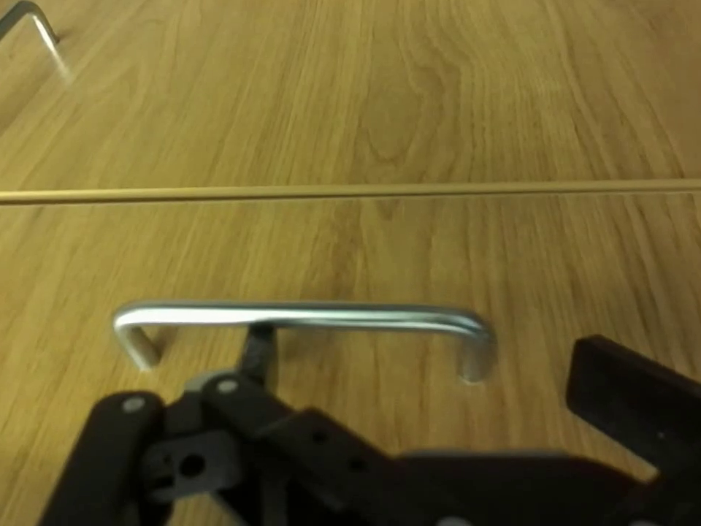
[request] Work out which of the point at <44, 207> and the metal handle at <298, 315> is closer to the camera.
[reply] the metal handle at <298, 315>
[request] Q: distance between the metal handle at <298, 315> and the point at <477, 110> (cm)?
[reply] 15.5 cm
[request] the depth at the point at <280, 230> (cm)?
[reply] 21.0 cm
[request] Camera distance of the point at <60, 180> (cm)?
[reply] 23.7 cm
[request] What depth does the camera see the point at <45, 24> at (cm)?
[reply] 31.7 cm
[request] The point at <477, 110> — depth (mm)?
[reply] 251 mm
